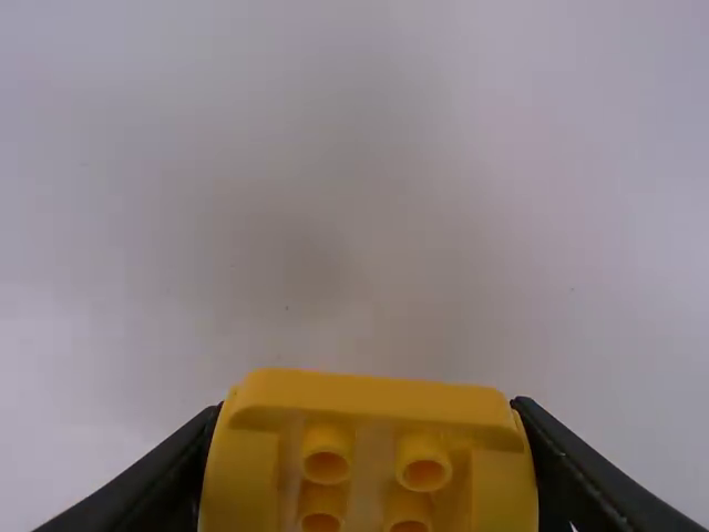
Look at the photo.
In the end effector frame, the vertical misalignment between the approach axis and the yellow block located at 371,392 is 1.7 cm up.
